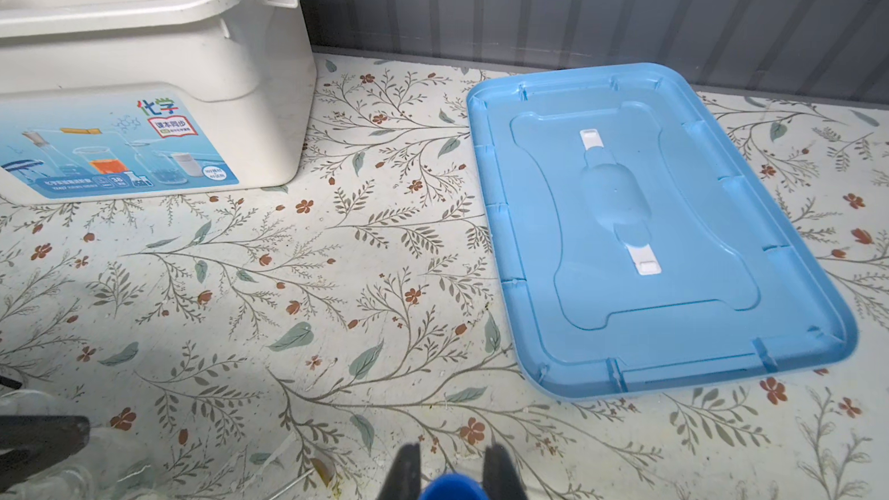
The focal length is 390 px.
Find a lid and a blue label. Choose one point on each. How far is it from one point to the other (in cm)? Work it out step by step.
Lid: pixel (666, 283), depth: about 30.4 cm
Blue label: pixel (118, 144), depth: about 31.2 cm
Offset across the image: about 45.3 cm
Depth offset = 31.2 - 30.4 = 0.8 cm
Total distance = sqrt(offset across the image^2 + depth offset^2) = sqrt(45.3^2 + 0.8^2) = 45.3 cm
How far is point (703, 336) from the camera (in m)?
0.279
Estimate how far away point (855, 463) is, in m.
0.238
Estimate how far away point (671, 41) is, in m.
0.449
